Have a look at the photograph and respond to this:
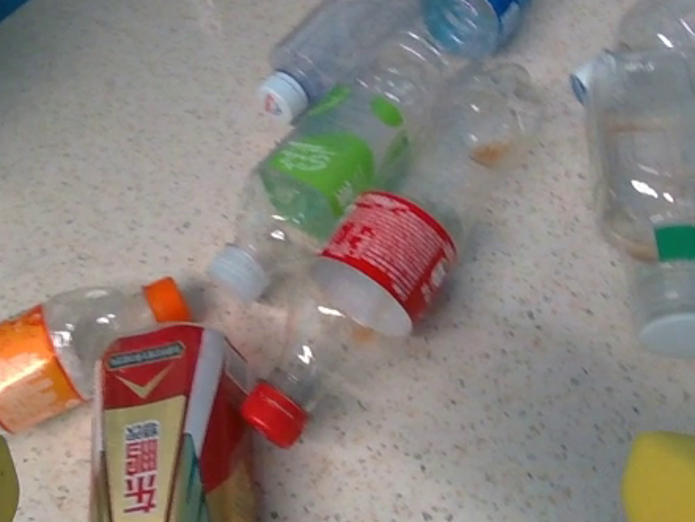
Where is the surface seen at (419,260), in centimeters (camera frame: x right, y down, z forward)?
(3.4, -0.1, 29.7)

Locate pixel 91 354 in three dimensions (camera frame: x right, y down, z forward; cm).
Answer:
(-13.5, 4.9, 31.8)

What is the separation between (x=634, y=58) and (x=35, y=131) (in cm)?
44.7

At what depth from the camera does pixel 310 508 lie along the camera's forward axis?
0.292m

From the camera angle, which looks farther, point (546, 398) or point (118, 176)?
point (118, 176)

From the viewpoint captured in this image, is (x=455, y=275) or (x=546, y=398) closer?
(x=546, y=398)

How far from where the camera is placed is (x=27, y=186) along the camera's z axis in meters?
0.459

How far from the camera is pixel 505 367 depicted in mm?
313

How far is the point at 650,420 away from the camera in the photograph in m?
0.287

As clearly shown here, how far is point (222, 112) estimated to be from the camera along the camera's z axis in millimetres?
462

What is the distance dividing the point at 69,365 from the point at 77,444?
0.050 meters

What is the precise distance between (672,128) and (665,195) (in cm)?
3.6

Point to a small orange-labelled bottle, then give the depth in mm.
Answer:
[22,363], 305 mm

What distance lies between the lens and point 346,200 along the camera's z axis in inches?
13.25

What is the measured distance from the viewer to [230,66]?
49.2 centimetres

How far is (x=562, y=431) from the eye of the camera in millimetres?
291

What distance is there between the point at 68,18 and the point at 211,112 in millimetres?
252

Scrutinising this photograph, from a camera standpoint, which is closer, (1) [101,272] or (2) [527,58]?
(1) [101,272]
